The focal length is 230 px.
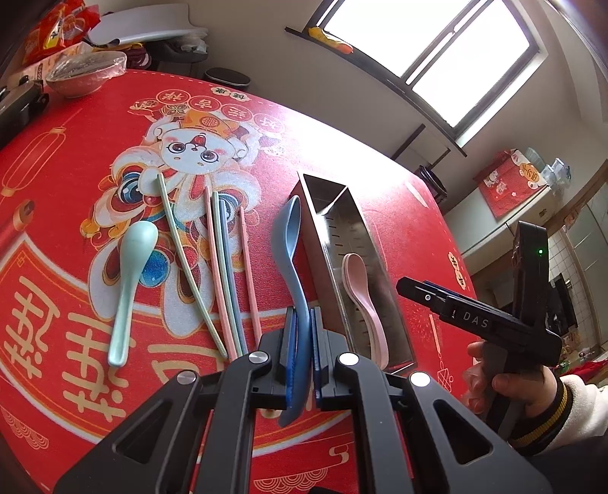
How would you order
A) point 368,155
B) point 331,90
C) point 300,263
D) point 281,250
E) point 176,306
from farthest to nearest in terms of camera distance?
point 331,90 → point 368,155 → point 300,263 → point 176,306 → point 281,250

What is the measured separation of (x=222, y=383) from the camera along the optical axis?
2.52 inches

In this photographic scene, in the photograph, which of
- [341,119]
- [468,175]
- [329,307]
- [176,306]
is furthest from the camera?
[468,175]

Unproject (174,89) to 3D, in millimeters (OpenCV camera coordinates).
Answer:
(-277, -354, 359)

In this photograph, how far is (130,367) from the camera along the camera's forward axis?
13.4 cm

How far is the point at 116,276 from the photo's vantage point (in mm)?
164

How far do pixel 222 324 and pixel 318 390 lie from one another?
146 millimetres

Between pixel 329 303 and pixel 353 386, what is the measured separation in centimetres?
17.5

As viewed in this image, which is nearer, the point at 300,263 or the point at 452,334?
the point at 300,263

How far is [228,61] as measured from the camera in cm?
85.4

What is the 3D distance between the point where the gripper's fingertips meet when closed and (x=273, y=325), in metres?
0.102

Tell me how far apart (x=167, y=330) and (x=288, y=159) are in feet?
1.091

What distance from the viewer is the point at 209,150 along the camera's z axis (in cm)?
30.9

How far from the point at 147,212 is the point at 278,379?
22.9cm

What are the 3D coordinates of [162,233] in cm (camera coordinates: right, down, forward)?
(-14.3, -2.0, 21.0)

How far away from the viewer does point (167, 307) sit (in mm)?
179

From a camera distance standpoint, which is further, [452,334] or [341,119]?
[341,119]

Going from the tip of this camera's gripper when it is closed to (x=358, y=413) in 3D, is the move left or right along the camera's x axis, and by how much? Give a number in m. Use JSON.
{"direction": "right", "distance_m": 0.017}

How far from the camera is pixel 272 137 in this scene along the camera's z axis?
40.9 cm

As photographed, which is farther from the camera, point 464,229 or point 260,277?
point 464,229

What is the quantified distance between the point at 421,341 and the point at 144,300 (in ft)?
1.202

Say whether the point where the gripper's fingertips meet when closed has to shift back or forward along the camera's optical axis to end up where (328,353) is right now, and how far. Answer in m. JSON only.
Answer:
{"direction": "back", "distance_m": 0.045}

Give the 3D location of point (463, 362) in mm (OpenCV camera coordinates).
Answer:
(316, 215, 342)

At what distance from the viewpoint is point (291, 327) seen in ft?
0.334

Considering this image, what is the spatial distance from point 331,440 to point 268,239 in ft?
0.778

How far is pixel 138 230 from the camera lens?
0.183m

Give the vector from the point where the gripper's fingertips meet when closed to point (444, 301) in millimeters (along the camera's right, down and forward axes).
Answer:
(108, 2, 21)
